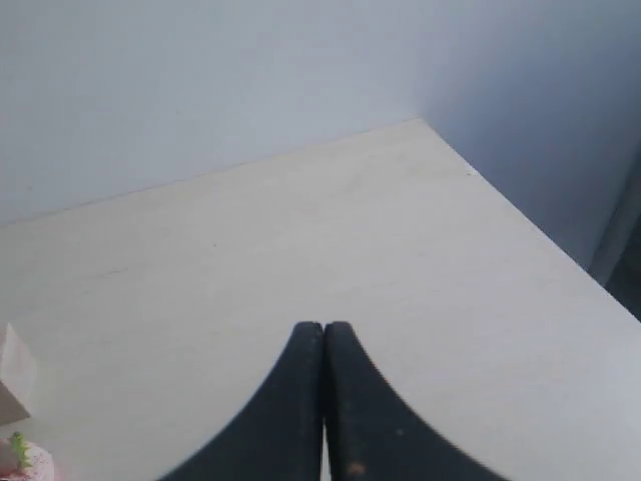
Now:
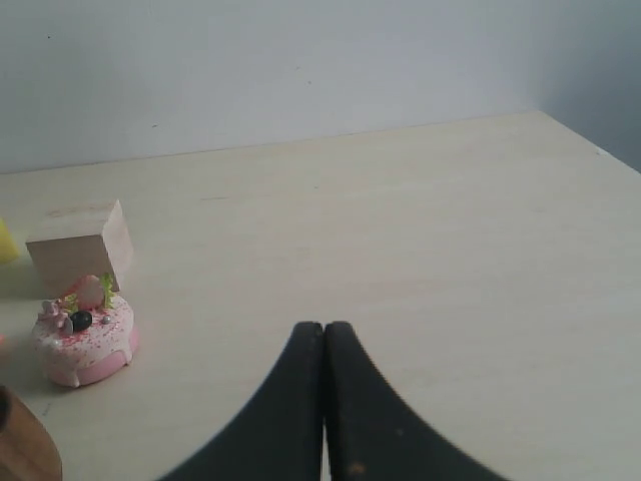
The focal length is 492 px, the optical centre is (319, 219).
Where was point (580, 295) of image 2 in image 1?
[456, 353]
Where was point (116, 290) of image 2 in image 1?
[27, 417]
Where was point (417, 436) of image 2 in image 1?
on the gripper
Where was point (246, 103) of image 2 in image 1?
[128, 152]
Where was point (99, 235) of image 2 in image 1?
[1, 381]
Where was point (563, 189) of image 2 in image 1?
[441, 224]
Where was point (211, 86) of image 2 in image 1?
[86, 141]
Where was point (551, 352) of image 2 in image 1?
[434, 424]
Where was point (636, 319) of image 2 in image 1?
[500, 375]
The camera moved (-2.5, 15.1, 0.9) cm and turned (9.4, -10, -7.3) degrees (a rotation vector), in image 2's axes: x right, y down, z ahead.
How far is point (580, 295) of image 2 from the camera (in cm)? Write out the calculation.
Same point in image 1: (456, 353)
Lens distortion: small
Corrected for the turn = (456, 353) rotated by (-9.4, 10, 7.3) degrees = (540, 482)
Shift in y = 482 - 295 = 187 px
Pixels from centre = 482 - 219 = 263 px
Depth = (focal length * move down - pixels from centre * move ahead) / shift = (492 * 15.1 - 263 * 0.9) / 187 = (7429.2 - 236.7) / 187 = 7192.5 / 187 = 38.5 cm
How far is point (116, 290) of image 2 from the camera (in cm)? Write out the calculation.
Same point in image 1: (27, 417)
Lens distortion: small
Corrected for the turn = (27, 417) rotated by (-9.4, 10, 7.3) degrees = (90, 461)
Shift in y = 461 - 290 = 171 px
Pixels from centre = 461 - 219 = 242 px
Depth = (focal length * move down - pixels from centre * move ahead) / shift = (492 * 15.1 - 242 * 0.9) / 171 = (7429.2 - 217.8) / 171 = 7211.4 / 171 = 42.2 cm
